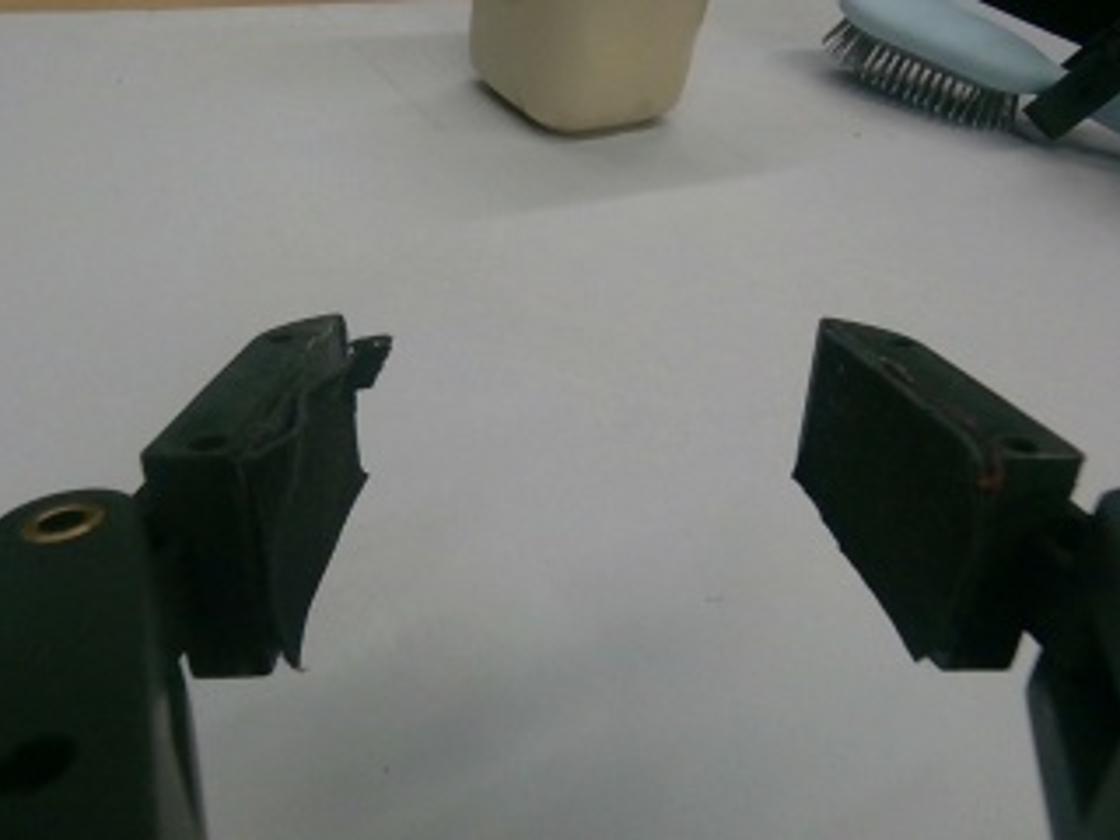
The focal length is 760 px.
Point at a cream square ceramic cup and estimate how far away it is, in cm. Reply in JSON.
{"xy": [582, 61], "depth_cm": 29.9}
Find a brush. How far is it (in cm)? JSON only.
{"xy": [922, 47], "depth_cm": 39.8}
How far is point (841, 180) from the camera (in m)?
0.337
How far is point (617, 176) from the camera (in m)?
0.308
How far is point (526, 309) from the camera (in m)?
0.235
